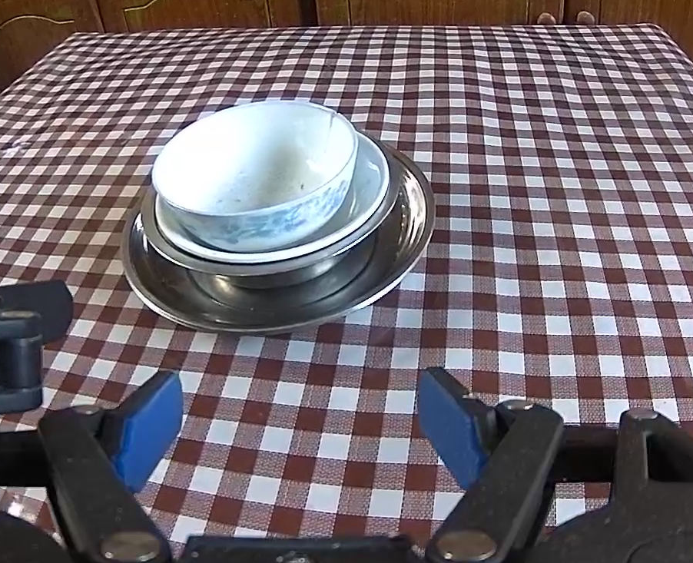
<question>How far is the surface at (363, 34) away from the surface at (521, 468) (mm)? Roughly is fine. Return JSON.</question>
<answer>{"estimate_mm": 671}</answer>
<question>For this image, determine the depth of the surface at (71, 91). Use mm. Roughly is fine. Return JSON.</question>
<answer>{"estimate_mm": 618}</answer>
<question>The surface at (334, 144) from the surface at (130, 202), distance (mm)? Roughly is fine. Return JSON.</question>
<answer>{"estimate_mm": 194}</answer>
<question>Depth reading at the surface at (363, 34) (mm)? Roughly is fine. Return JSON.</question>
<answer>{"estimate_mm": 661}</answer>
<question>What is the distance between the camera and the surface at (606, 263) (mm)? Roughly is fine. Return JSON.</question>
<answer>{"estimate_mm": 363}</answer>
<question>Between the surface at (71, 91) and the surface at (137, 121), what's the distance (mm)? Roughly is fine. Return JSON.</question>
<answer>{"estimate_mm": 156}</answer>
